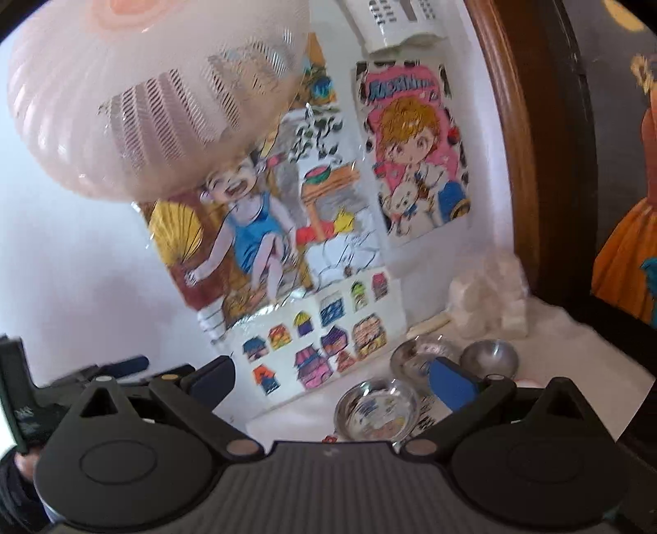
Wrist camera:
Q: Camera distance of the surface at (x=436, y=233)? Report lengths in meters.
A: 0.634 m.
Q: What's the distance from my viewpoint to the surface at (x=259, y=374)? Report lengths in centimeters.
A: 57.0 cm.
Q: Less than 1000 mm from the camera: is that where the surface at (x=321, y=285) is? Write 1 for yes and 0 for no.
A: 1
